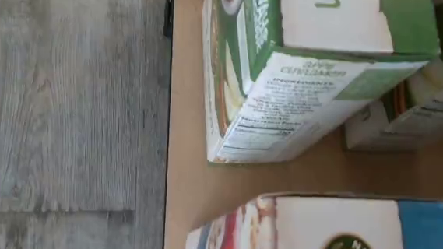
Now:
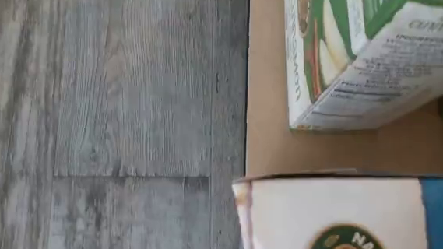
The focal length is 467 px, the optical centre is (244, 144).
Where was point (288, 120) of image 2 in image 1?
[206, 154]
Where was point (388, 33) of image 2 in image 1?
[266, 76]
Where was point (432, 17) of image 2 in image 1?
[297, 64]
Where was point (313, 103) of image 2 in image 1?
[222, 137]
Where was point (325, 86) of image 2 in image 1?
[229, 121]
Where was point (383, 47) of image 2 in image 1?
[265, 88]
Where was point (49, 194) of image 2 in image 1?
out of view
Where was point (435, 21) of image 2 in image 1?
[300, 67]
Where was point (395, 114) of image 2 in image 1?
[298, 148]
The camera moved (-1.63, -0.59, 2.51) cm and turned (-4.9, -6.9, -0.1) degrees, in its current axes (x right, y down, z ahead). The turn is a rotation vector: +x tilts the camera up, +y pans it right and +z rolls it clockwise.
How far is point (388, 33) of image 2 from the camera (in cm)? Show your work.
Same point in image 1: (266, 76)
Lens distortion: small
Without the rotation = (266, 76) rotated by (4.9, 6.9, 0.1) degrees = (324, 33)
Disparity in x = 324 - 388 = -64 px
Pixels from centre = 324 - 244 = 80 px
Depth = (focal length × move right - pixels from centre × move ahead) / disparity = (467 × (-1.63) - 80 × 2.51) / (-64) = (-761.21 - 200.8) / (-64) = -962.01 / (-64) = 15.0 cm
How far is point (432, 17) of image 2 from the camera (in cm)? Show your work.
Same point in image 1: (297, 64)
Lens distortion: small
Without the rotation = (297, 64) rotated by (4.9, 6.9, 0.1) degrees = (357, 20)
Disparity in x = 357 - 432 = -75 px
Pixels from centre = 357 - 244 = 113 px
Depth = (focal length × move right - pixels from centre × move ahead) / disparity = (467 × (-1.63) - 113 × 2.51) / (-75) = (-761.21 - 283.63) / (-75) = -1044.84 / (-75) = 13.9 cm
